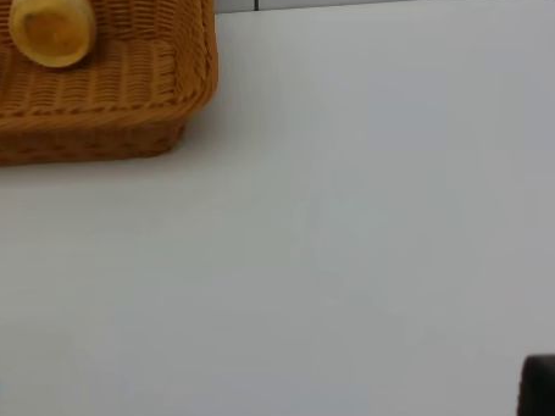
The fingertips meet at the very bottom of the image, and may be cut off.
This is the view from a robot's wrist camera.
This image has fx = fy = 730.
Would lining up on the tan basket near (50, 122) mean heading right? No
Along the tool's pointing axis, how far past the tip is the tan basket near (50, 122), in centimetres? 36.2 centimetres forward.
